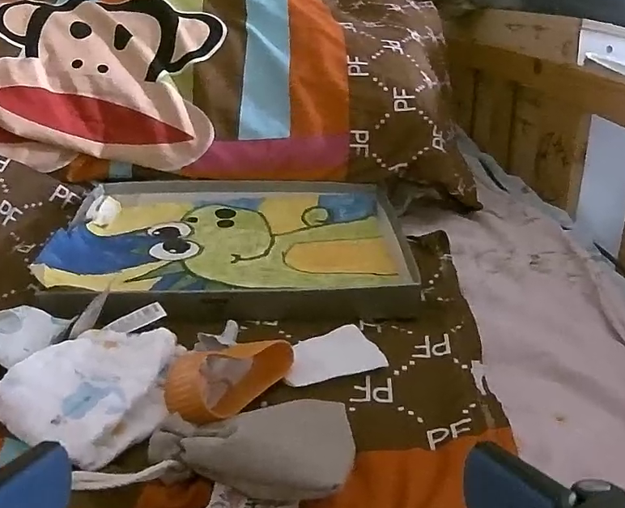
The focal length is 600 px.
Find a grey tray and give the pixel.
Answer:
[405,295]

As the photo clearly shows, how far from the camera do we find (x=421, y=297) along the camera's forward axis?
1.713 feet

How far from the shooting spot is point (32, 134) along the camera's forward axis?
2.349 feet

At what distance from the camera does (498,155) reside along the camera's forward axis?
111.6cm

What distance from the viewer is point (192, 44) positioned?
0.774m

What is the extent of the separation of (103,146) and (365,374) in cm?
46.7

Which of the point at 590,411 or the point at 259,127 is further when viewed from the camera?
the point at 259,127

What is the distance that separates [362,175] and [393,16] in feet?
1.071

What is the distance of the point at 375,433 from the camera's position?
0.386 metres

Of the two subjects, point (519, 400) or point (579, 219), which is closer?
point (519, 400)

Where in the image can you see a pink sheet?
(583, 335)

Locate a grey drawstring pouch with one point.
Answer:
(267,445)

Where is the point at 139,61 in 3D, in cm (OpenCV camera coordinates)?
(-22.1, -25.4, 75.0)

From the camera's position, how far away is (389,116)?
0.746 metres

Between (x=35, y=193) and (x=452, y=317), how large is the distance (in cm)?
50.0

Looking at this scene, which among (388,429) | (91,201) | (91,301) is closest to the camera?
(388,429)

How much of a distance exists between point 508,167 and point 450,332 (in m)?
0.660

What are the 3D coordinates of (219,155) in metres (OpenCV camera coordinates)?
(-0.112, -0.122, 0.738)

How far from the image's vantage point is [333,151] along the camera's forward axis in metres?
0.746

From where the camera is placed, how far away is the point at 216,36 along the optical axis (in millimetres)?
788

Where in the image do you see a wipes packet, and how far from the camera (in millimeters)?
(8,335), 453 millimeters
